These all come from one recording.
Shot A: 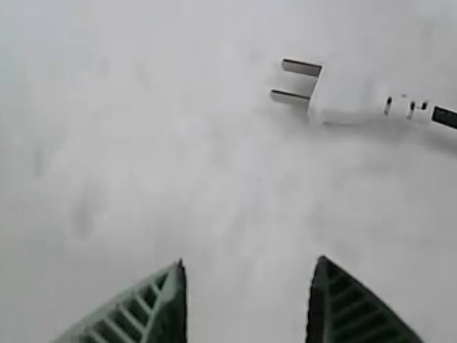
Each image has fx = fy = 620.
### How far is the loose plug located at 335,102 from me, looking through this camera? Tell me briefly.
Close to 18.1 cm.

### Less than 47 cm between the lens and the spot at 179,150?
yes

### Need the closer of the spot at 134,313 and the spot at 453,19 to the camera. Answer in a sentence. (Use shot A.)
Pretty sure it's the spot at 134,313.

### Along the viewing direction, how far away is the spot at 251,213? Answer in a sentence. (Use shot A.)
That's 18.0 cm.

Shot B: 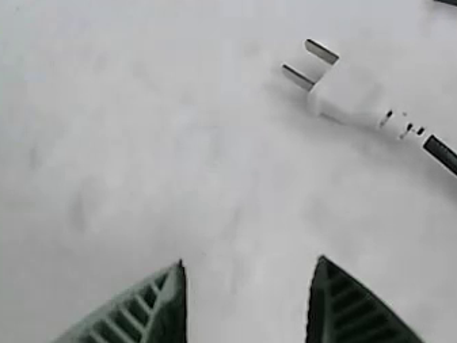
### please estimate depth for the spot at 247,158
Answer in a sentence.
It's roughly 18.2 cm from the lens.

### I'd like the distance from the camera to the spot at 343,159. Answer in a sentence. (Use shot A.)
It's 18.4 cm away.

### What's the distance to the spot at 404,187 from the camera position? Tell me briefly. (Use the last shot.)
17.6 cm or so.

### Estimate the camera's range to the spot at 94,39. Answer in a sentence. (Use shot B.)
The camera is 19.8 cm from the spot at 94,39.

